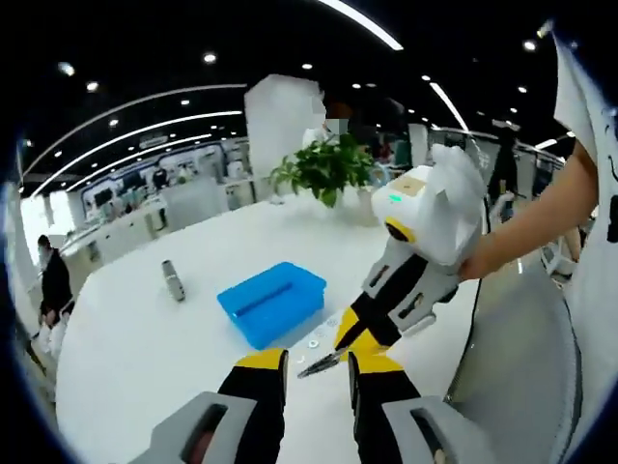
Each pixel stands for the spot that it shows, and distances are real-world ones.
1. need distance the spot at column 287, row 114 to the spot at column 400, row 261
No need to be exact.
325 centimeters
2. What depth would a depth sensor at the camera report for the spot at column 158, row 178? No need to be exact.
353 centimeters
3. What's the distance from my viewpoint to the spot at column 434, row 278? No need to be exact.
14 centimeters
4. How much depth separates the spot at column 400, row 261 from the spot at column 341, row 181? No need to be exact.
51 centimeters
5. I'd like the distance from the camera to the spot at column 204, row 123. No need to be exact.
371 centimeters
6. Depth to the spot at column 337, row 143, please. No need to be exact.
68 centimeters
7. Need depth of the spot at column 287, row 114 from the camera. No need to be exact.
260 centimeters
8. In the actual world, the spot at column 204, row 123 is how far from the spot at column 341, row 181? No need to be exact.
512 centimeters
